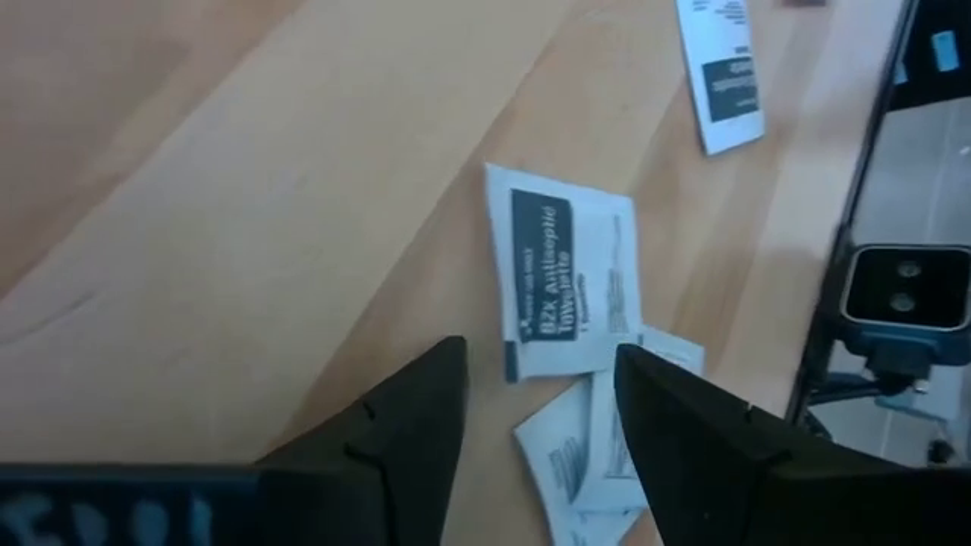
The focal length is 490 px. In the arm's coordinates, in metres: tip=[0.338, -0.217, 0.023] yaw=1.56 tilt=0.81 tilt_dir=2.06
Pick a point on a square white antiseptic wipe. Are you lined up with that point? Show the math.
Square white antiseptic wipe: at (565, 281)
Spot straight below the gripper: (510, 358)
Gap right in the picture ≈ 0.017 m
Gap up in the picture ≈ 0.018 m
Picture right, in the arm's axes = (cos(yaw), sin(yaw)) = (cos(1.56), sin(1.56)) = (0.011, 1.000)
Picture up, in the arm's axes = (-sin(yaw), cos(yaw)) = (-1.000, 0.011)
Move = gap right · picture right + gap up · picture up = 0.017 · (0.011, 1.000) + 0.018 · (-1.000, 0.011) = (-0.018, 0.017) m
Target = tip + move = (0.338, -0.217) + (-0.018, 0.017) = (0.320, -0.200) m
Distance to move = √((-0.018)² + 0.017²) = 0.025 m
Lined up (within 0.02 m)? 0.025 ≥ 0.02, so no
